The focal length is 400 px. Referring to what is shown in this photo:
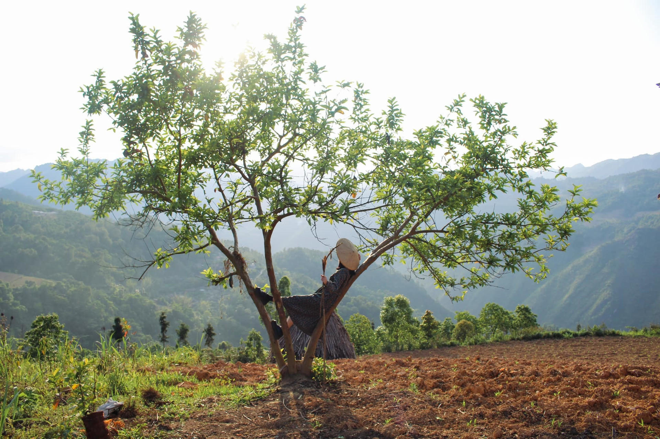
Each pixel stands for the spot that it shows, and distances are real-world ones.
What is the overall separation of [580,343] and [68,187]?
9522 mm

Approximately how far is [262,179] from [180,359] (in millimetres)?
4569

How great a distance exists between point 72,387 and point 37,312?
172 feet

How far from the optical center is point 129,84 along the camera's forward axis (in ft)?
11.3

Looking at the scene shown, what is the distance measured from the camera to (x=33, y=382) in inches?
150

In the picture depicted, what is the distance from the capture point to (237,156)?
4.00m

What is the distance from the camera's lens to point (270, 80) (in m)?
3.93

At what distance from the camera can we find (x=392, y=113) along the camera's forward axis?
14.1ft

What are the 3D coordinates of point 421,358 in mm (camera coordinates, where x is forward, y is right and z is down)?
(7695, 1780, 2688)

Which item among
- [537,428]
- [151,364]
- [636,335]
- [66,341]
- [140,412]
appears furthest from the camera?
[636,335]

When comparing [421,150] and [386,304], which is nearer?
[421,150]

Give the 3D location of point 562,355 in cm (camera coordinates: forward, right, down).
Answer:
(702, 411, 241)

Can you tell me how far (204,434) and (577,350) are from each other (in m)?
7.24

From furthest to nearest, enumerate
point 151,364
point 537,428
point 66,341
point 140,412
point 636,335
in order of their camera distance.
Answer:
point 636,335, point 151,364, point 66,341, point 140,412, point 537,428

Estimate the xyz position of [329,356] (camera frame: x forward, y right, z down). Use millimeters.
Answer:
(8664, -11, 2981)

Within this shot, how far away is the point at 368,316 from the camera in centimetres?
4781

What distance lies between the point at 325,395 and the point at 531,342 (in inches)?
274

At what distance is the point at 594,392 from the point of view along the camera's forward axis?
11.8 ft

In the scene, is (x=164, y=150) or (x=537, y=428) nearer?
(x=537, y=428)

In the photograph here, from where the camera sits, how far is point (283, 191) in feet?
10.8

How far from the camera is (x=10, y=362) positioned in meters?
4.10

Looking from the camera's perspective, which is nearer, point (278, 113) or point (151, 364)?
point (278, 113)

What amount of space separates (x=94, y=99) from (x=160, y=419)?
2.95 meters
